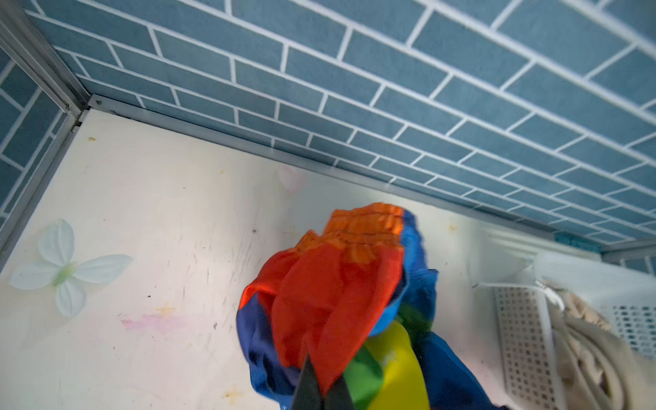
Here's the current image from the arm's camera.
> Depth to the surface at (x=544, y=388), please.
I'd estimate 32.8 centimeters.
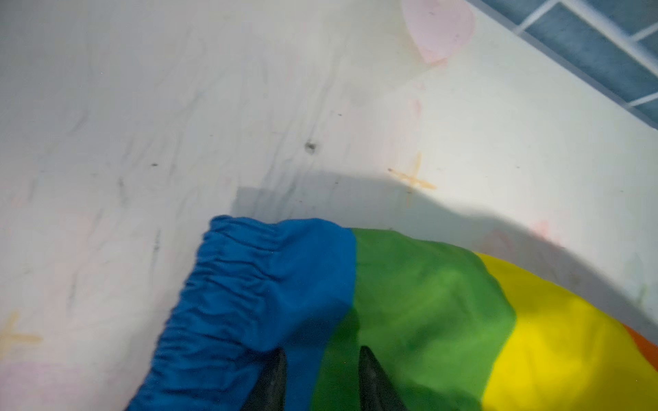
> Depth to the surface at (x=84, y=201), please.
I'd estimate 10.1 centimeters.
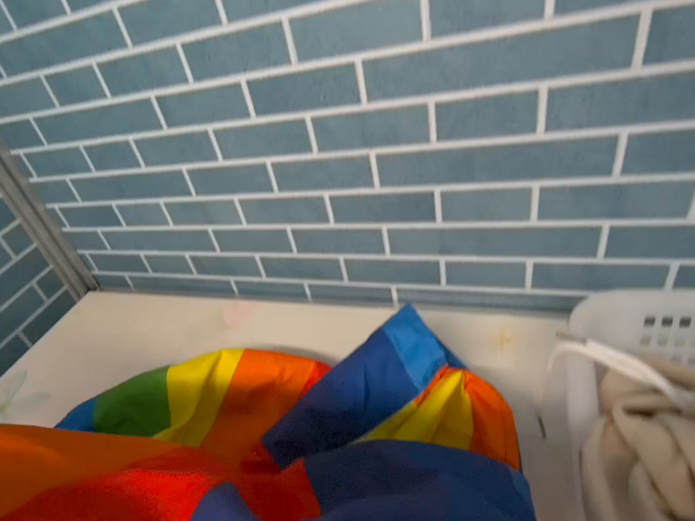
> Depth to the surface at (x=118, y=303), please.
I'd estimate 66.9 centimeters.
